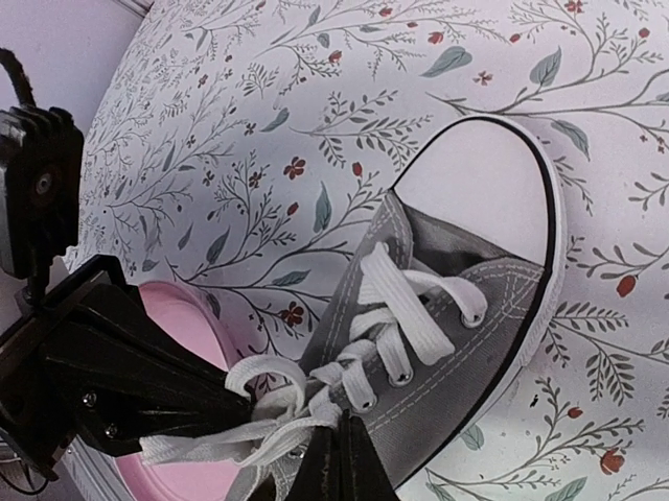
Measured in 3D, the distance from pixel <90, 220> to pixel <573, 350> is 544 mm.
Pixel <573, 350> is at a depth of 128 mm.
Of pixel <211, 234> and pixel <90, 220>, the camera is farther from pixel <90, 220>.
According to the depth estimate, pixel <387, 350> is 114 mm from the camera.
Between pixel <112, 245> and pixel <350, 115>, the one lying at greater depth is pixel <112, 245>.
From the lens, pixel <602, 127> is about 137 mm away.
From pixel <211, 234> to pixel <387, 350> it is 191 mm.
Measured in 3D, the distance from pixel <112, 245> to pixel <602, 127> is 457 mm.
